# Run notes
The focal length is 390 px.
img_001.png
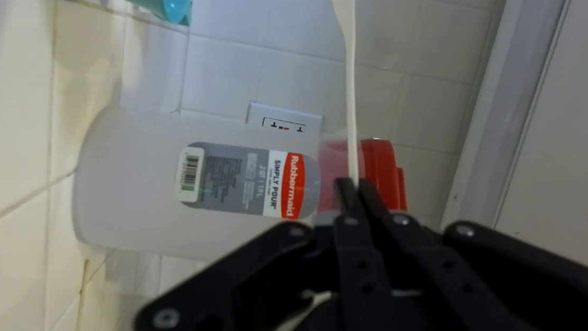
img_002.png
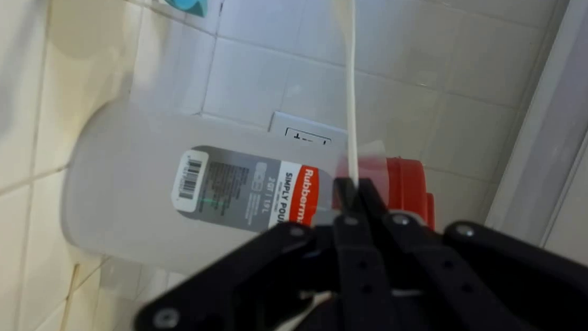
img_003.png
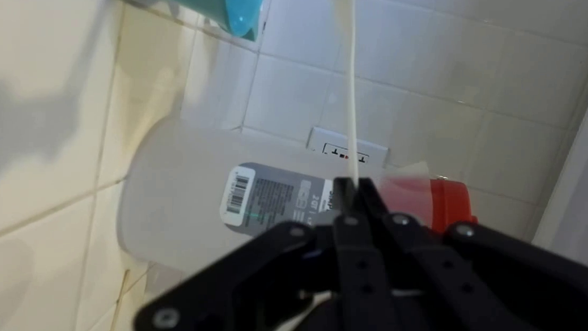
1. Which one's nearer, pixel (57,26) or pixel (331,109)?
Pixel (57,26)
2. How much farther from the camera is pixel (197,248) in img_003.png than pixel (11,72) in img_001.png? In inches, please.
3.2 in
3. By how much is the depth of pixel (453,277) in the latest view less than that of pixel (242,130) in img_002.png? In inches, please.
8.0 in
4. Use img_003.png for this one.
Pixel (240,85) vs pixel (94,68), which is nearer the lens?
Pixel (94,68)
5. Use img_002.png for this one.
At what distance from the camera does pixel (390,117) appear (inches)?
23.9 in
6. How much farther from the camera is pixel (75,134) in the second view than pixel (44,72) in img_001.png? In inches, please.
1.5 in
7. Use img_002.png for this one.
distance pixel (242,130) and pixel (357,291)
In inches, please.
8.7 in
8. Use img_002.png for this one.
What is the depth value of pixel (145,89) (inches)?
13.7 in
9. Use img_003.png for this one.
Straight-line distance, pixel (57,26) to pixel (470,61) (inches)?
21.6 in
